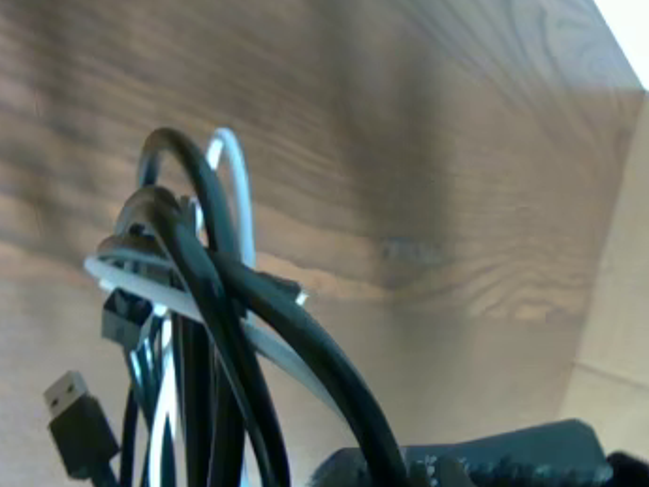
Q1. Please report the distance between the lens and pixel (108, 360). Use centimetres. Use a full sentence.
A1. Seen from the camera, pixel (108, 360) lies at a depth of 29.0 cm.

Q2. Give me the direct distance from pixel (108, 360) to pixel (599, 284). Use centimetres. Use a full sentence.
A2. distance from pixel (108, 360) to pixel (599, 284) is roughly 74.8 cm

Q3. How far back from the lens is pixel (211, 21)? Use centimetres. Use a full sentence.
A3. The z-distance from the camera to pixel (211, 21) is 29.6 cm.

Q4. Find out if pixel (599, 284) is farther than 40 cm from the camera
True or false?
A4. true

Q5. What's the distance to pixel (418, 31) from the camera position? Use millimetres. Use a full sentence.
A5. The distance from the camera to pixel (418, 31) is 413 mm.

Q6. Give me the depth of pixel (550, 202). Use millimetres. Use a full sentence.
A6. Pixel (550, 202) sits 650 mm from the camera.

